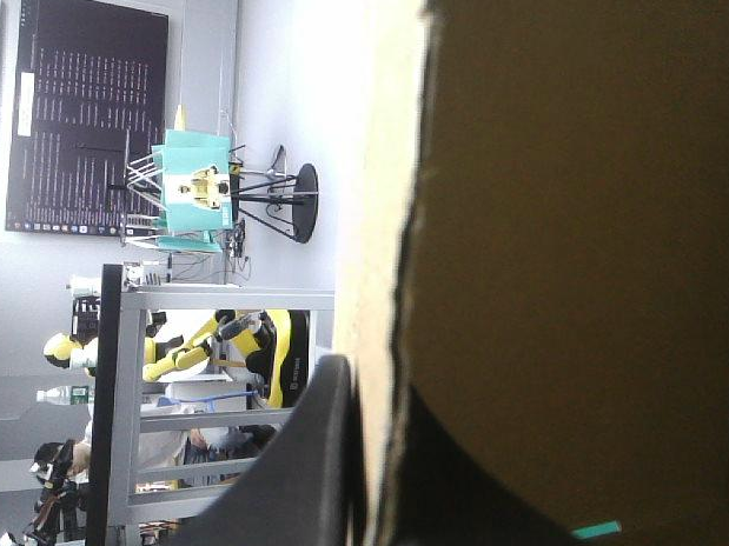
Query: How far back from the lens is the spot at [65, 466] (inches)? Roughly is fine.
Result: Roughly 82 inches.
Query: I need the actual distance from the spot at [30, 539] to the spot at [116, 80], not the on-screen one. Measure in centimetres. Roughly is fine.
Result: Approximately 379 centimetres.
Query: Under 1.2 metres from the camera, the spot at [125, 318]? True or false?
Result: False
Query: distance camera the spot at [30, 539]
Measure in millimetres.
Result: About 1609 millimetres from the camera.
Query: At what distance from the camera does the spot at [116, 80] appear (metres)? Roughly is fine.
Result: Around 4.49 metres.
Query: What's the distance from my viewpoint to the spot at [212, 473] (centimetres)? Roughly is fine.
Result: I'd say 231 centimetres.
